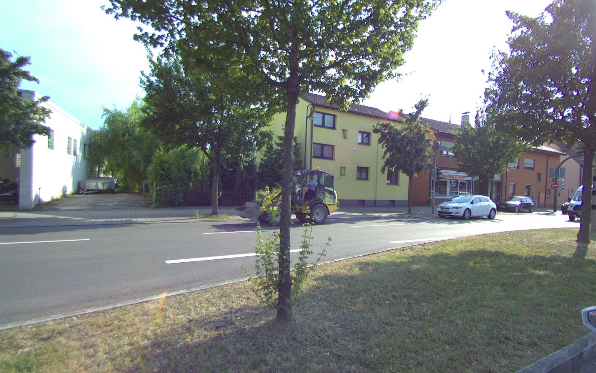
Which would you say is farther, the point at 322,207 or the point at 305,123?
the point at 305,123

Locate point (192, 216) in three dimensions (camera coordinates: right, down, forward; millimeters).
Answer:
(-4769, 1193, 13573)

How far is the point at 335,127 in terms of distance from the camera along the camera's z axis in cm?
2312

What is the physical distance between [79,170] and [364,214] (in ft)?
65.8

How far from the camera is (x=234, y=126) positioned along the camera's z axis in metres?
15.6

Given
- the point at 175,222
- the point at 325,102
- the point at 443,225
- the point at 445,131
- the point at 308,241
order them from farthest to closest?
the point at 445,131, the point at 443,225, the point at 175,222, the point at 308,241, the point at 325,102

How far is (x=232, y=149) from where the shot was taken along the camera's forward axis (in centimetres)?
1470

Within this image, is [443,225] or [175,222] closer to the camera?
[175,222]

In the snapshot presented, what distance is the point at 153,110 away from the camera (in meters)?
13.2

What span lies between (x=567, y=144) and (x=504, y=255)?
166 inches

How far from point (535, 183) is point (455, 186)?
1042 cm

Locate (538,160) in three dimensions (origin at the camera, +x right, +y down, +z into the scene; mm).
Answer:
(30611, -3533, 39252)

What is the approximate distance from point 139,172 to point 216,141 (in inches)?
568

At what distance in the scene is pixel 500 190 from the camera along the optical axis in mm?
35404

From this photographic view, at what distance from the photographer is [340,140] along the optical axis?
2346 centimetres

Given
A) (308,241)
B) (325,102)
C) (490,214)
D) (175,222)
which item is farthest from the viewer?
(490,214)

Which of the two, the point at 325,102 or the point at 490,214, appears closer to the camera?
the point at 325,102

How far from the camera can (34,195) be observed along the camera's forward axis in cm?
1439

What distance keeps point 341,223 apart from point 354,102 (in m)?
10.1

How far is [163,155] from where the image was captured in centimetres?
2266

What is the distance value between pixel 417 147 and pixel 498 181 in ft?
67.3

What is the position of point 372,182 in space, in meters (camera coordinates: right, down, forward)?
(6.03, -0.50, 25.37)

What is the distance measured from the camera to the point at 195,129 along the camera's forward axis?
13.5 metres
